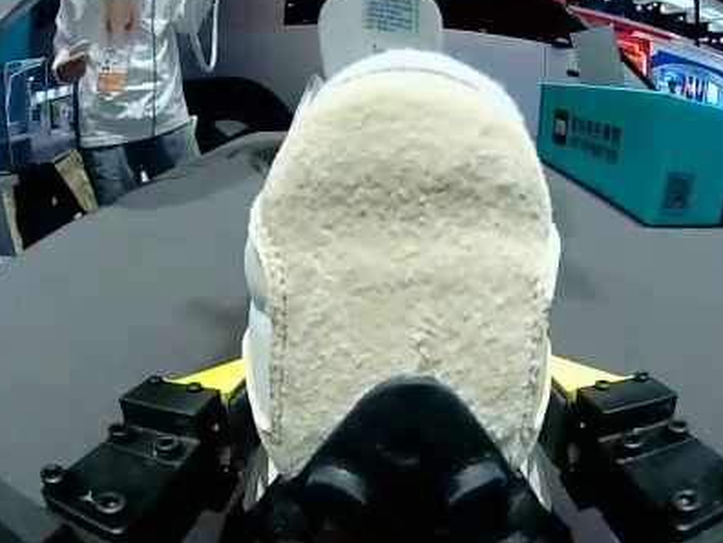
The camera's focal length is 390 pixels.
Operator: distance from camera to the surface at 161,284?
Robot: Around 0.238 meters
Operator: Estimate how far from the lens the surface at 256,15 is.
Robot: Around 2.145 meters
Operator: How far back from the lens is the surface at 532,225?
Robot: Around 0.073 meters
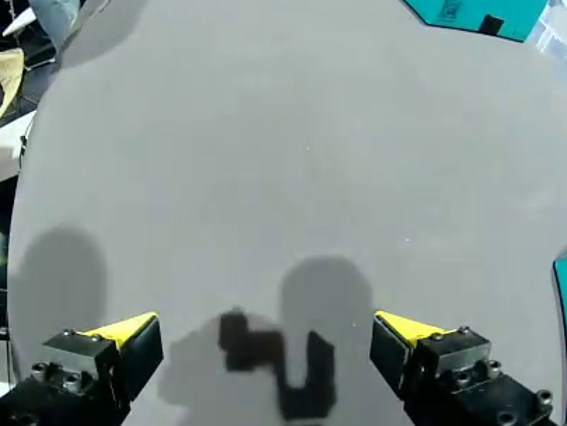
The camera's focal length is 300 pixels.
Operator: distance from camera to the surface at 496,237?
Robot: Around 0.249 meters
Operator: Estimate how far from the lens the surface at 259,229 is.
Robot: Around 0.249 meters
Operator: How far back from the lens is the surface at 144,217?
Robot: Around 0.249 meters
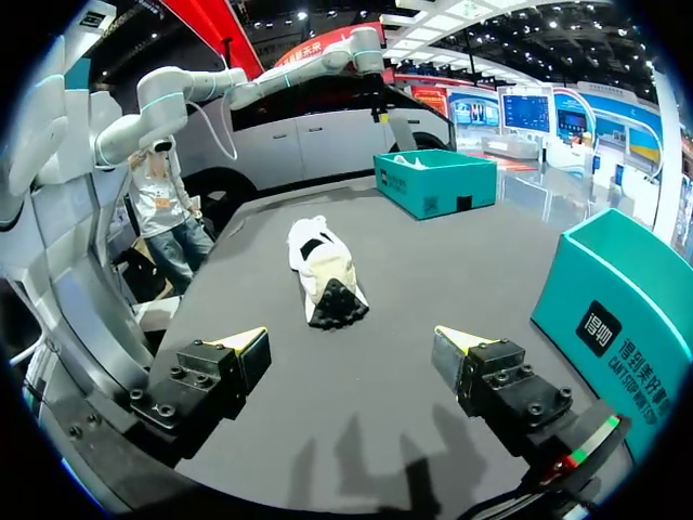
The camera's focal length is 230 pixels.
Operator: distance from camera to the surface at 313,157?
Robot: Around 2.514 meters
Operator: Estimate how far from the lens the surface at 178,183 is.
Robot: Around 1.021 meters
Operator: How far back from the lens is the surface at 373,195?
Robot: Around 0.844 meters
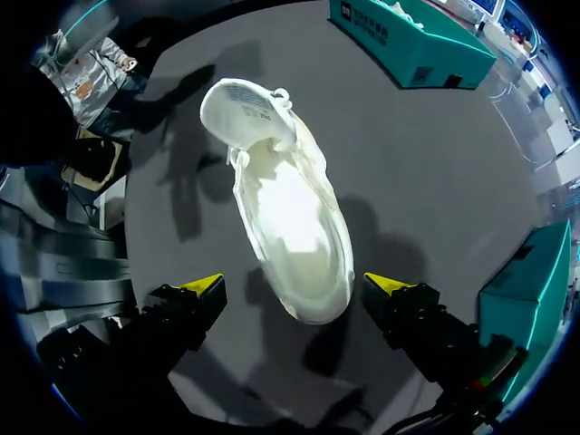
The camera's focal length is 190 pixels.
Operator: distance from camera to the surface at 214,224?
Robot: Around 0.260 meters
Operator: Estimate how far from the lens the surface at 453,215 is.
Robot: Around 0.220 meters
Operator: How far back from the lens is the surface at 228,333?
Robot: Around 0.225 meters
